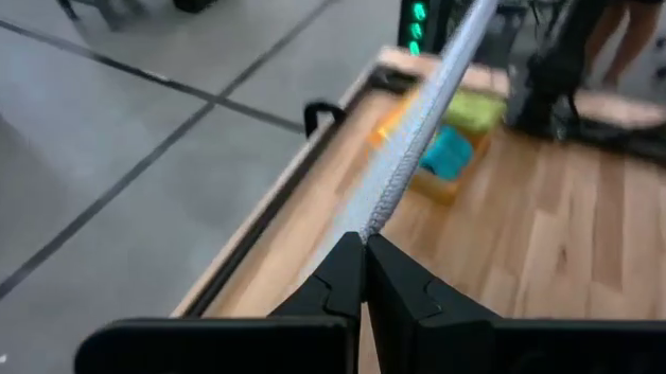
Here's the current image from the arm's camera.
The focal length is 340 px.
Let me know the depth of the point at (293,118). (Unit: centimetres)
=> 219.5
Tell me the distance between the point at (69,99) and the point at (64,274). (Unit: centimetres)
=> 146.9
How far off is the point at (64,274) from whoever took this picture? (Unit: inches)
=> 60.2
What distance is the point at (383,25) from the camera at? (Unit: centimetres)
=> 288.9
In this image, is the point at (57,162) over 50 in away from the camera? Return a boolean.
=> true
